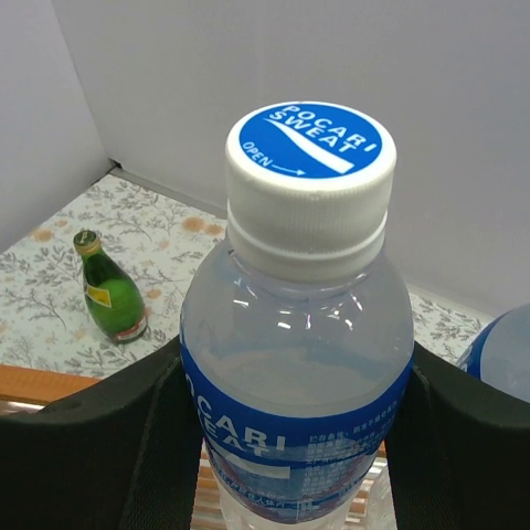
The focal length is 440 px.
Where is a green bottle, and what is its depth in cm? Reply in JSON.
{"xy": [114, 298], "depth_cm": 54.8}
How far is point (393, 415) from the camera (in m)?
0.104
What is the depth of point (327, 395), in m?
0.089
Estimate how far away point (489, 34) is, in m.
0.443
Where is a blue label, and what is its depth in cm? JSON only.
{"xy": [307, 140], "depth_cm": 7.3}
